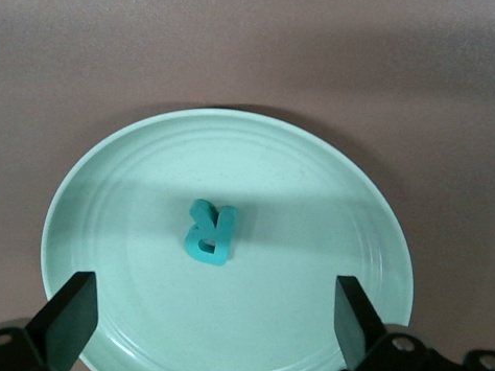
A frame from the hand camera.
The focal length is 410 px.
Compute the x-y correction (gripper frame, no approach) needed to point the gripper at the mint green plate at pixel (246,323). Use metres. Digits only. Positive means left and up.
[-0.013, -0.055]
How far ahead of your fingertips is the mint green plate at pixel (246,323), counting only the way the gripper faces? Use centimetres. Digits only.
7.7
